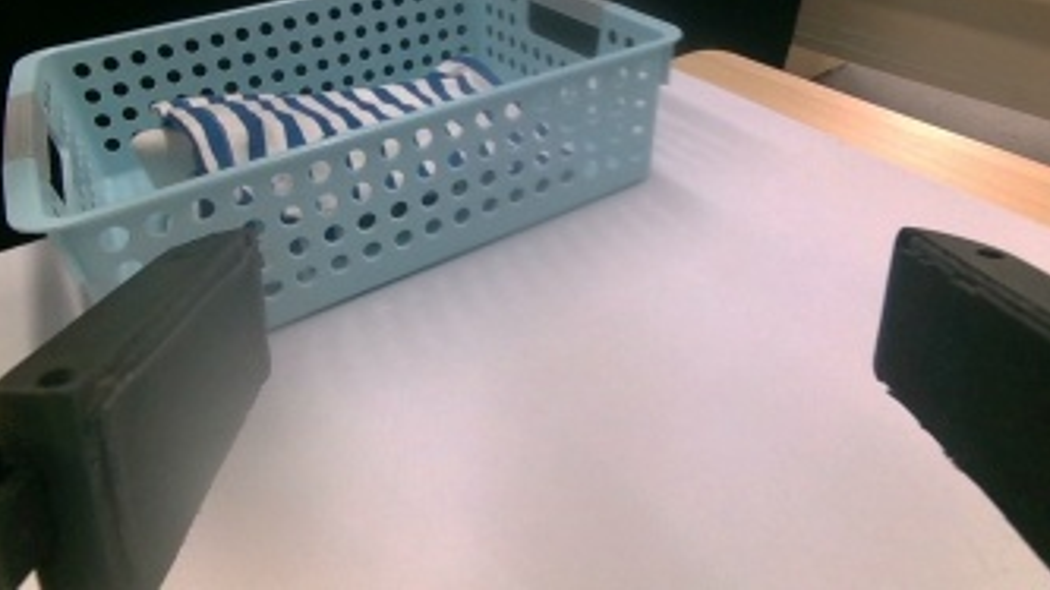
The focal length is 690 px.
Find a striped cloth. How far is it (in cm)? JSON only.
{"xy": [244, 124], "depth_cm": 30.9}
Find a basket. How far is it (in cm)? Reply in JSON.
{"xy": [383, 200], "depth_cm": 29.1}
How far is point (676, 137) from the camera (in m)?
0.42
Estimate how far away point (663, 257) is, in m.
0.33
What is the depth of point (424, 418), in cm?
25.4
